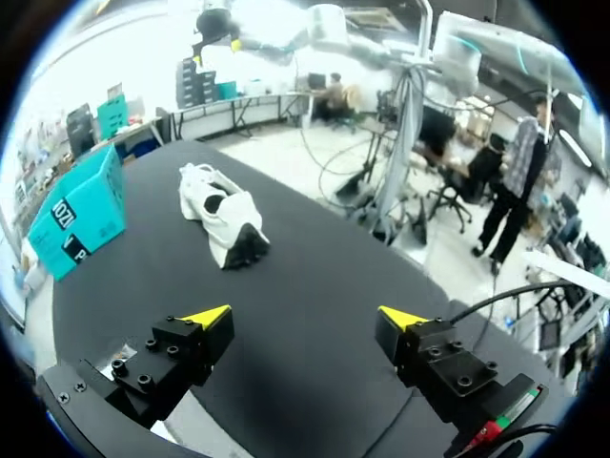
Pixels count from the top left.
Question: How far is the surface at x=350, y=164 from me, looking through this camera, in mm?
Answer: 2493

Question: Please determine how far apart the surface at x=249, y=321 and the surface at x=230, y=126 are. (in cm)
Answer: 366.3

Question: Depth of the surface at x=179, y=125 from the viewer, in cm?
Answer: 223.7

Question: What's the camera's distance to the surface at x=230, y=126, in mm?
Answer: 3025

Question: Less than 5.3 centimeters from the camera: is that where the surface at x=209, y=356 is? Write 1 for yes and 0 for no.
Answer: 0

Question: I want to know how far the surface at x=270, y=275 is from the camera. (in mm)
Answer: 302

